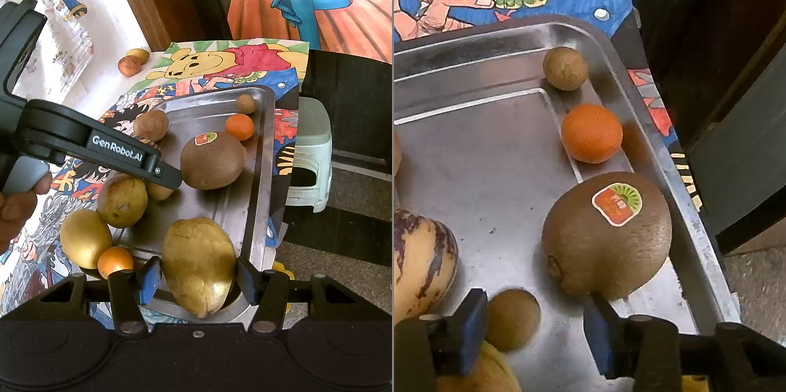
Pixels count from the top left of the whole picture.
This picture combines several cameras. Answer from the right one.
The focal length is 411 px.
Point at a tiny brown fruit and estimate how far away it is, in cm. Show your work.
Pixel: (565, 69)
Endpoints: (543, 69), (589, 69)
Size in the image = 589 - 543 = 46 px
Real size ~ 2.8 cm
Distance from the camera = focal length * real size / size in the image = 411 * 2.8 / 46 = 25.0 cm
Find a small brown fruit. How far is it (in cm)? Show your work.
Pixel: (513, 319)
Endpoints: (510, 352), (517, 287)
Size in the image = sqrt((517 - 510)**2 + (352 - 287)**2) = 65 px
Real size ~ 3.0 cm
Distance from the camera = focal length * real size / size in the image = 411 * 3.0 / 65 = 19.0 cm
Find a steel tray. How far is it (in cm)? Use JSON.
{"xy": [477, 63], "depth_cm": 25.2}
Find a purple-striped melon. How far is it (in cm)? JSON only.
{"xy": [398, 261], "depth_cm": 15.3}
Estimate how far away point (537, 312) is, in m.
0.181
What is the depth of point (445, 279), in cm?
16.8
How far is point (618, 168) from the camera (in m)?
0.234
